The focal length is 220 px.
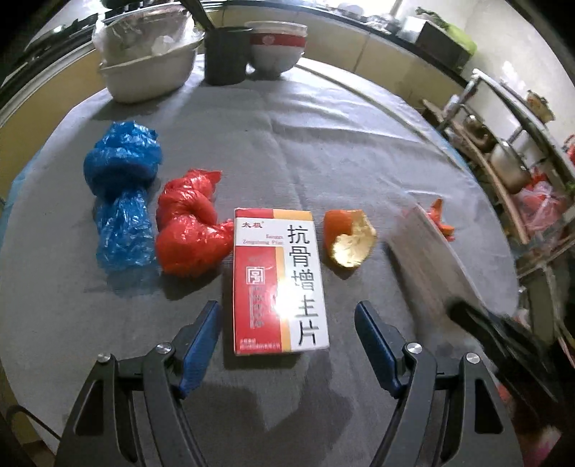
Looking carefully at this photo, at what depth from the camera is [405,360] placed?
67mm

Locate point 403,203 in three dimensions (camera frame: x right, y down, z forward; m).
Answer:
(0.138, -0.051, 0.231)

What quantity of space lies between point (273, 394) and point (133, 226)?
0.142 meters

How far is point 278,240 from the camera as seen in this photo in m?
0.122

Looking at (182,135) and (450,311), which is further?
(182,135)

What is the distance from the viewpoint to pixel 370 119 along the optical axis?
31.3cm

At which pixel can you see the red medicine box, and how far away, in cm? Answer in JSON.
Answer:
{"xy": [279, 278], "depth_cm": 11.2}

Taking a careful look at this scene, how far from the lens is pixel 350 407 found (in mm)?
127

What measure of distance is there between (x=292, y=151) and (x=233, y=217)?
4.26 inches

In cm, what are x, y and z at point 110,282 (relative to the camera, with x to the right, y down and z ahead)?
(-13.6, 2.8, 12.9)

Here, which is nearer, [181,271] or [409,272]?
[181,271]

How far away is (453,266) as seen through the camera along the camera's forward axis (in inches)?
5.27

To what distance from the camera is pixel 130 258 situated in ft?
0.363

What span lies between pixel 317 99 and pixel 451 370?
382 mm

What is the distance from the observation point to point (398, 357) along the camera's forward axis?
6.9 cm

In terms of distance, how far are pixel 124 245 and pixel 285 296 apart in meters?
0.104

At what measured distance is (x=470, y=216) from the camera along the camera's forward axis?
26.7cm

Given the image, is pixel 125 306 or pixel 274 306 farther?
pixel 125 306
